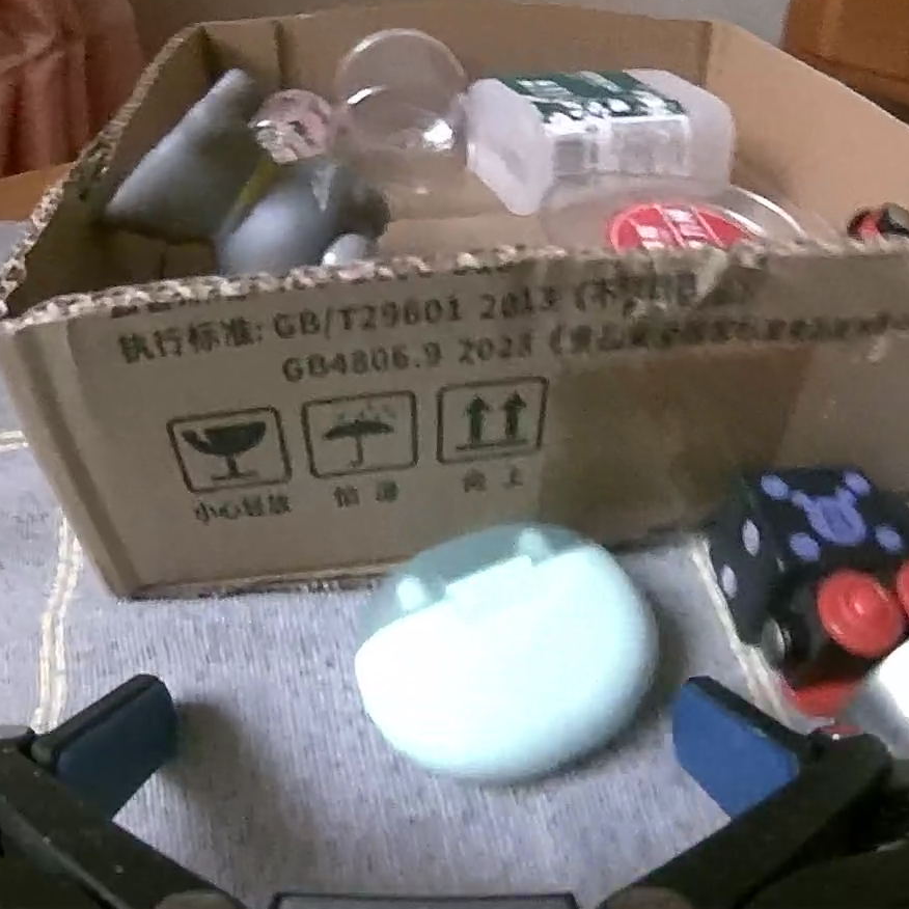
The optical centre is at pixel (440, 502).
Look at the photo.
- From the gripper camera's point of view, where exactly is the grey toy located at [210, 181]? Please answer with x, y, z in m using the axes x right, y down, z forward.
= -0.048, -0.072, 0.158
